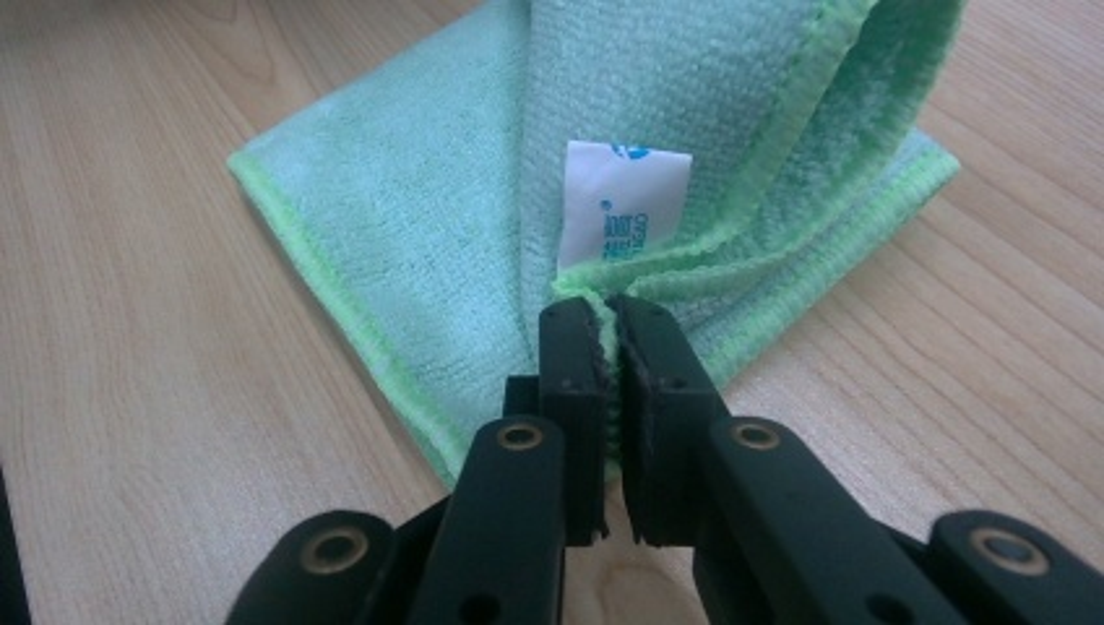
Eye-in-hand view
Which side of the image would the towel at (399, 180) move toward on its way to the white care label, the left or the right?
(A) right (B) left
A

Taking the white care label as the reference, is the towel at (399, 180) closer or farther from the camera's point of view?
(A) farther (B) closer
A

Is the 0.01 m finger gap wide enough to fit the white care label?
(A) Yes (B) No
B

